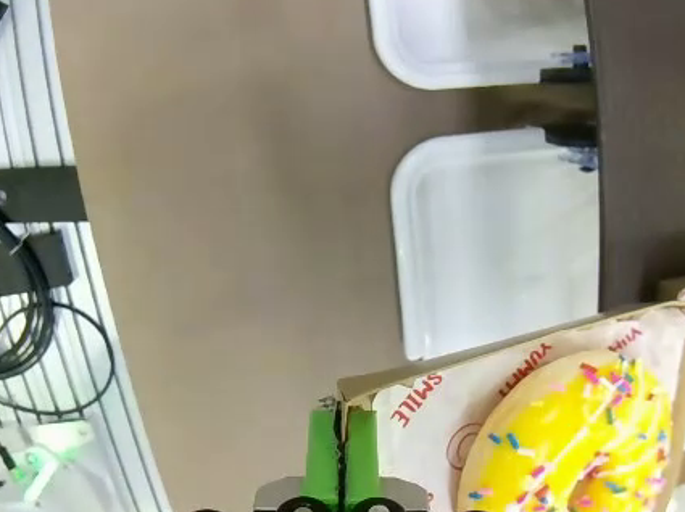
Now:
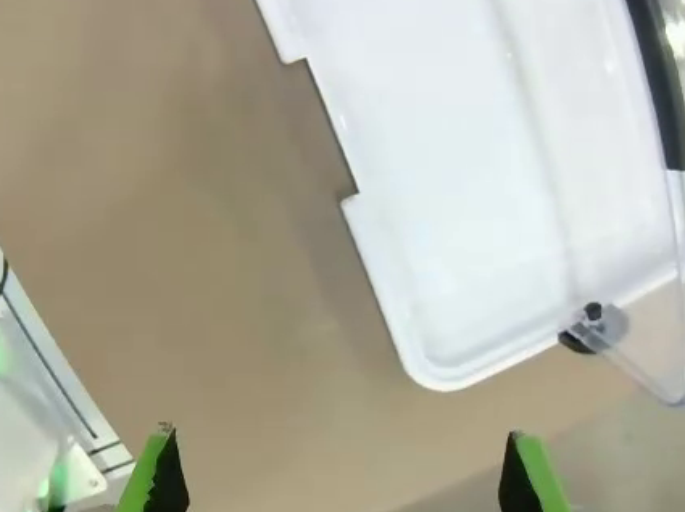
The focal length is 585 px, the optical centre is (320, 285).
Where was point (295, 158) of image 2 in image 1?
hidden
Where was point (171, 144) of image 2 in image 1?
[303, 383]
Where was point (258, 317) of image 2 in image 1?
hidden
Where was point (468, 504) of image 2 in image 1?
out of view
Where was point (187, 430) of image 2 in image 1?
out of view
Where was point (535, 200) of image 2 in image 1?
hidden
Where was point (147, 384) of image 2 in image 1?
out of view
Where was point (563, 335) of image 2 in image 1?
out of view
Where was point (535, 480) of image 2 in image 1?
on the gripper
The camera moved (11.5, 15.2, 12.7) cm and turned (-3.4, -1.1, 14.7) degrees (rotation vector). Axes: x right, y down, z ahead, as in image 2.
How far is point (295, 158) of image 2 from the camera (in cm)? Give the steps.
In image 1: hidden, so can't triangulate
Depth by eye: about 40.1 cm
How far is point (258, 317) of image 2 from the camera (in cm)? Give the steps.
In image 1: hidden, so can't triangulate
Depth by eye: about 43.9 cm
